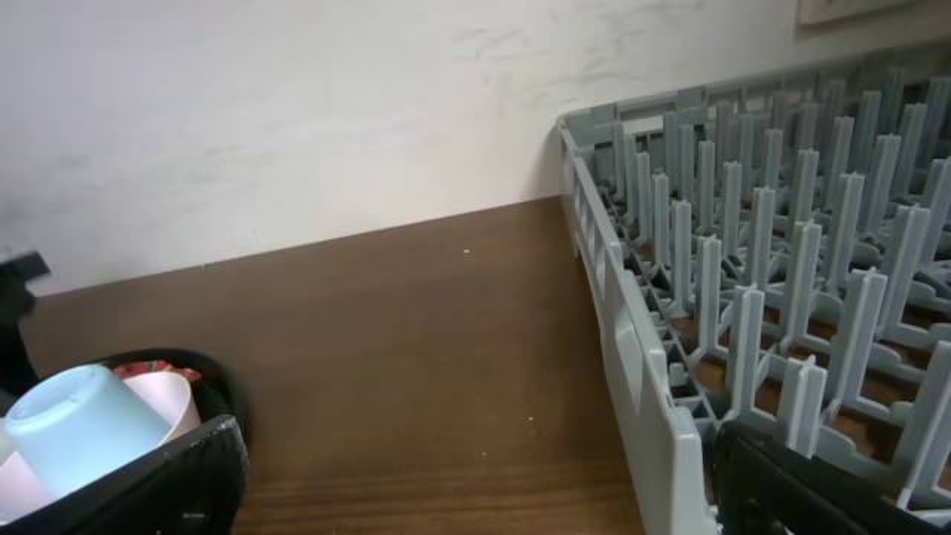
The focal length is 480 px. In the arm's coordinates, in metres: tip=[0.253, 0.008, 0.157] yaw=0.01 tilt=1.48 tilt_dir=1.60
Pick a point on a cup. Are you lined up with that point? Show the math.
Cup: at (83, 425)
Spot straight below the gripper: below the image
Error right in the image ≈ -0.264 m
Error up in the image ≈ 0.138 m
Image right, in the arm's axes = (cos(yaw), sin(yaw)) = (cos(0.01), sin(0.01)) = (1.000, 0.010)
Image up, in the arm's axes = (-sin(yaw), cos(yaw)) = (-0.010, 1.000)
Move = error right · image right + error up · image up = -0.264 · (1.000, 0.010) + 0.138 · (-0.010, 1.000) = (-0.265, 0.135) m
Target = tip + move = (0.253, 0.008) + (-0.265, 0.135) = (-0.012, 0.143) m
Length of the move = √((-0.265)² + 0.135²) = 0.297 m
Lined up (within 0.02 m)? 0.297 ≥ 0.02, so no
